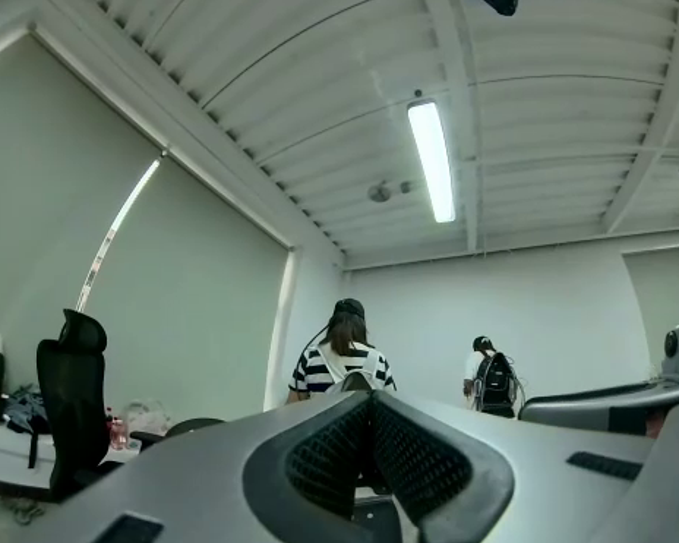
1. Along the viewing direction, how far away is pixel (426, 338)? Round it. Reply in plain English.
Around 3.4 m.
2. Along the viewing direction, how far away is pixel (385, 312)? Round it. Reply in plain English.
Looks like 4.0 m.
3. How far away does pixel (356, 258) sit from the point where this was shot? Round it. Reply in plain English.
Its depth is about 4.5 m.
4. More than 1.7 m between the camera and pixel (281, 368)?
Yep.
